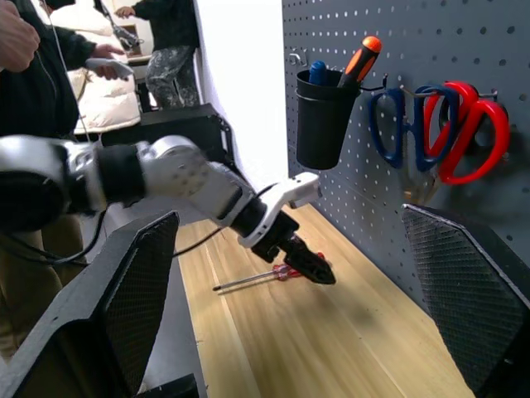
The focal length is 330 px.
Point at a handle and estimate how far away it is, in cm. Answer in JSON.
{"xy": [361, 62], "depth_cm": 35.3}
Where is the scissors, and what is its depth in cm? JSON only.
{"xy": [416, 190], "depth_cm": 39.0}
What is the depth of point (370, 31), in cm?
40.4
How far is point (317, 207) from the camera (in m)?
0.69
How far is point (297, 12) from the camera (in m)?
0.57
